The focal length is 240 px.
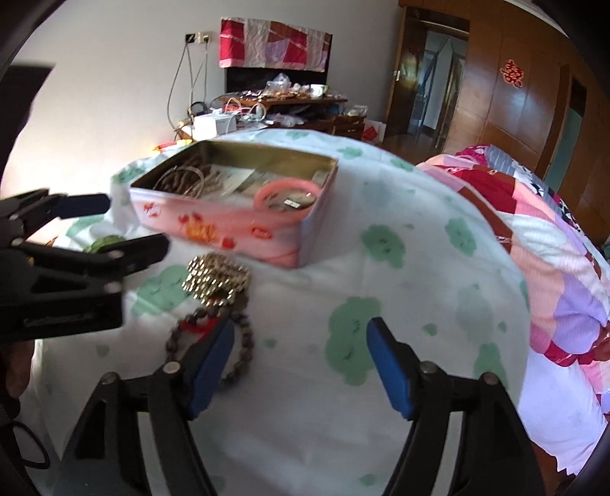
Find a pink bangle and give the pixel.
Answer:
(284, 192)

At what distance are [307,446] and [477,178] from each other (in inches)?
31.82

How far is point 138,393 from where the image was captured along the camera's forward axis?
0.057 metres

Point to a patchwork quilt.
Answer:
(553, 259)

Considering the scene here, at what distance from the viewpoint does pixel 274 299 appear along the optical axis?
170 millimetres

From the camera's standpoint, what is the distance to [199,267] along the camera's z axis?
0.568 feet

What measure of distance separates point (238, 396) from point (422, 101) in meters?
4.698

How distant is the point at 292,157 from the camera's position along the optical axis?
276 mm

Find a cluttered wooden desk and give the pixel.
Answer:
(285, 103)

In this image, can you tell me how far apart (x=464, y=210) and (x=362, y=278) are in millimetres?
234

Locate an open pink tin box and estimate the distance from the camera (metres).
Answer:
(229, 224), 0.178 metres

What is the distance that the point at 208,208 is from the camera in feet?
0.569

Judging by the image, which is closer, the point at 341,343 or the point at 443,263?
the point at 341,343

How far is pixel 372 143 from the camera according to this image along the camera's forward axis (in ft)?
7.543

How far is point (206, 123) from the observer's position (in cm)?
96.1

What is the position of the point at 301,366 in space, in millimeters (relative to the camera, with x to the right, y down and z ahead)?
(2, 66, 135)

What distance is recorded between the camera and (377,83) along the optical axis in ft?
6.748

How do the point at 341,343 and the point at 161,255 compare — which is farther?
the point at 341,343

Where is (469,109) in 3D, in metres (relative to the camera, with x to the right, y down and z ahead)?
(1.999, -1.758, 1.730)

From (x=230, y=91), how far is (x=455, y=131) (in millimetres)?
2565

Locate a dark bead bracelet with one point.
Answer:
(244, 343)
